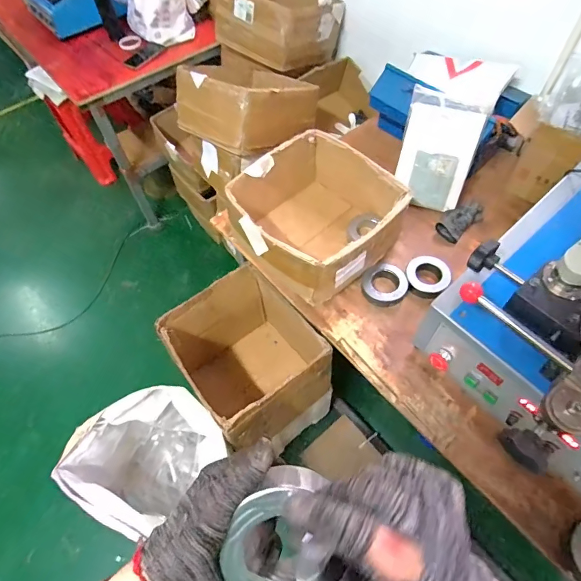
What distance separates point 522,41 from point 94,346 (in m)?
1.821

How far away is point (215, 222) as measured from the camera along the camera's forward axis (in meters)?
1.086

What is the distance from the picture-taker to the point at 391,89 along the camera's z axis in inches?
42.77

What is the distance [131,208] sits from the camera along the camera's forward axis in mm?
2208

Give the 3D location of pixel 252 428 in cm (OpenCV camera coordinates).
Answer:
(-9.0, 32.8, 93.8)

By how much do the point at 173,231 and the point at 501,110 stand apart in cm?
146.7

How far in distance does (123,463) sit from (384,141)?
3.869ft

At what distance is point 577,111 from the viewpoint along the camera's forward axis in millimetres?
887

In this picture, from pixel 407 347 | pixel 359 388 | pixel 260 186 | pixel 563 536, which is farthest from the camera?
pixel 359 388

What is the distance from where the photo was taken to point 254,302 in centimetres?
114.7

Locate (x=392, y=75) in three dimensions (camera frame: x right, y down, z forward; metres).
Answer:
(0.274, -0.580, 1.067)

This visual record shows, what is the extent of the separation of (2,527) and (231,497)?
1.489 meters

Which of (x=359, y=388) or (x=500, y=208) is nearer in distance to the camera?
(x=500, y=208)

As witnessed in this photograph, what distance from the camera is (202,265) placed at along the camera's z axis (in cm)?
187.2

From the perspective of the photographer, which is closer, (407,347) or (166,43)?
(407,347)

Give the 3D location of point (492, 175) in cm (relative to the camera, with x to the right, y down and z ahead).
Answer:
(56.3, -32.2, 110.5)

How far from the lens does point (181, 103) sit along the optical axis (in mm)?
1161

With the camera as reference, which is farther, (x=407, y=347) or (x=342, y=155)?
(x=342, y=155)

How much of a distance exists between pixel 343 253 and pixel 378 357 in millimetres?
244

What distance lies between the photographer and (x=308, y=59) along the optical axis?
1346 millimetres

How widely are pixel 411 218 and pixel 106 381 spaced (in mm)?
1258

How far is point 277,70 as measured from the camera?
125.6 centimetres

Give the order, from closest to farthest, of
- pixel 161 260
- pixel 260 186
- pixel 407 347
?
1. pixel 407 347
2. pixel 260 186
3. pixel 161 260
